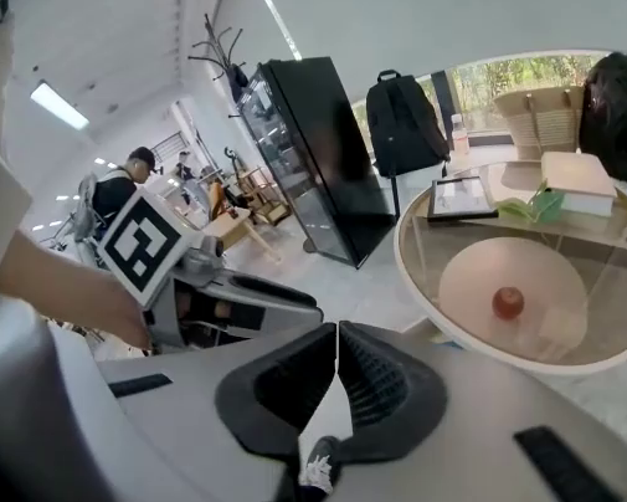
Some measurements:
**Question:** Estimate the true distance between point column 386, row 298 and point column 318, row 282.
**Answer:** 18 in

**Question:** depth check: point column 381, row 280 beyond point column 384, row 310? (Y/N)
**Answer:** Y

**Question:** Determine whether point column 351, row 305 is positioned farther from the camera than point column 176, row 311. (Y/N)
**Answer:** Y

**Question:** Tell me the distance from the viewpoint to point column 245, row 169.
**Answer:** 110 in

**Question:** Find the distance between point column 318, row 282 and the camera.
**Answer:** 47 in

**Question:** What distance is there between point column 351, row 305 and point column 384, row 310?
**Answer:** 7 in

